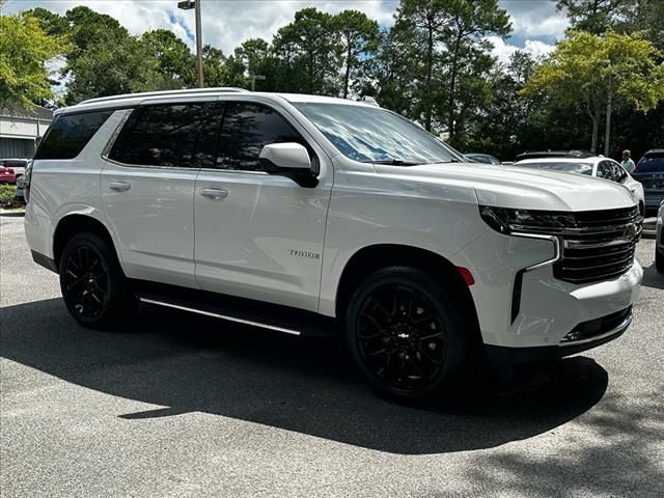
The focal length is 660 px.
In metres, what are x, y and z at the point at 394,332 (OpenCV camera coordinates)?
(0.39, 0.52, 4.09)

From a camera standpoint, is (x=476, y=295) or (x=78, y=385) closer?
(x=476, y=295)

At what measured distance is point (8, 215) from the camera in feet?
61.1

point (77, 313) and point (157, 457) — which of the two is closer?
point (157, 457)

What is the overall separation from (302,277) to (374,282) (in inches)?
23.1

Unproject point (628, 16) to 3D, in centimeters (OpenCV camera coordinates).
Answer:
(1925, -1514, 4259)

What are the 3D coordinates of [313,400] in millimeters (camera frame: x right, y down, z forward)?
(-118, 989, 4266)

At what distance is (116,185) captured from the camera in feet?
18.3

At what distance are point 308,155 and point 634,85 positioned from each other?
24.8m

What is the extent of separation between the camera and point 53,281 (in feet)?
28.0

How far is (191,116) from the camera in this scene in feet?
17.4

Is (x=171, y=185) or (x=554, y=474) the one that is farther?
(x=171, y=185)

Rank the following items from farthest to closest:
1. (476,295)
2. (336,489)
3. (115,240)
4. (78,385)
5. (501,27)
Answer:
(501,27) → (115,240) → (78,385) → (476,295) → (336,489)

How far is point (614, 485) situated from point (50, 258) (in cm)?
525

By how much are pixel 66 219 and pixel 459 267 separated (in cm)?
398

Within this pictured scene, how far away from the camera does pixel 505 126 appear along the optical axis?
154 feet

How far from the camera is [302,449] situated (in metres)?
3.55

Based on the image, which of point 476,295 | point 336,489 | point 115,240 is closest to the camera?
point 336,489

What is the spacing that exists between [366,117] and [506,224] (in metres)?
1.88

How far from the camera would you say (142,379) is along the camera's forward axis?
15.6ft

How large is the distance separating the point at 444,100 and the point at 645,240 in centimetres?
3891

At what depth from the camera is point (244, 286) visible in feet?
15.7

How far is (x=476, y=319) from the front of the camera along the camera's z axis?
151 inches
